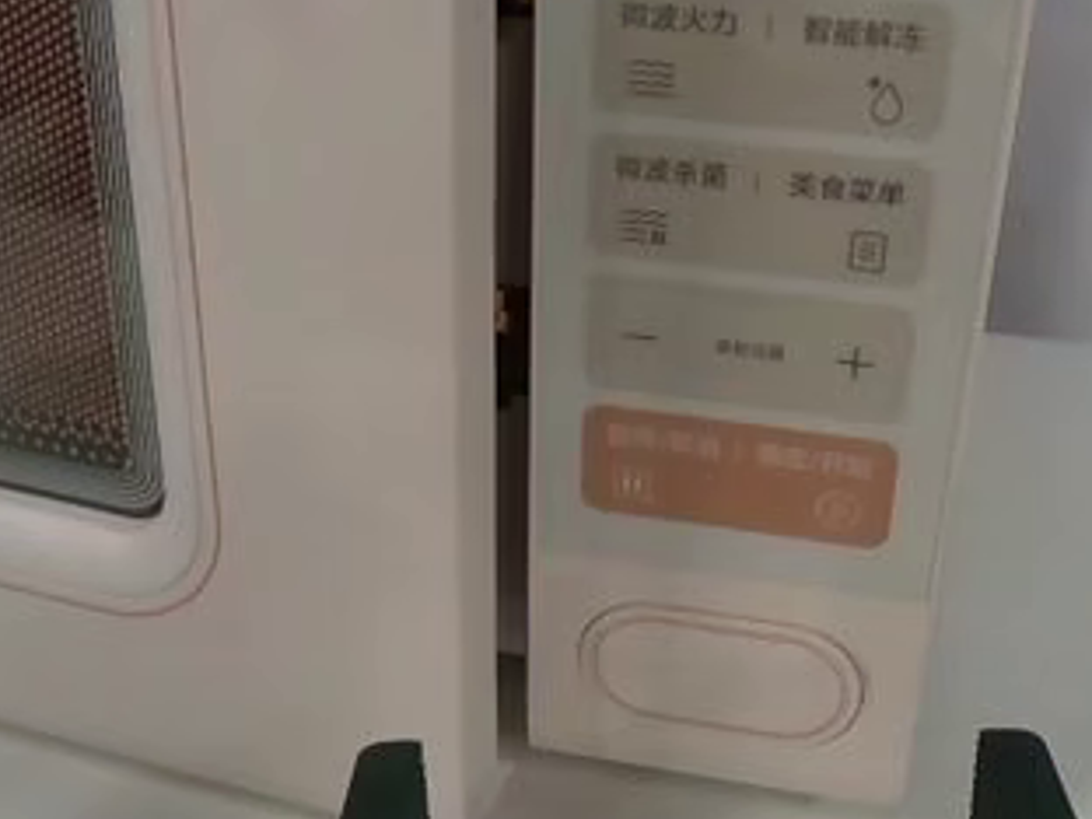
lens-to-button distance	28.2 cm
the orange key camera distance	26.2 cm
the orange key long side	6.0 cm
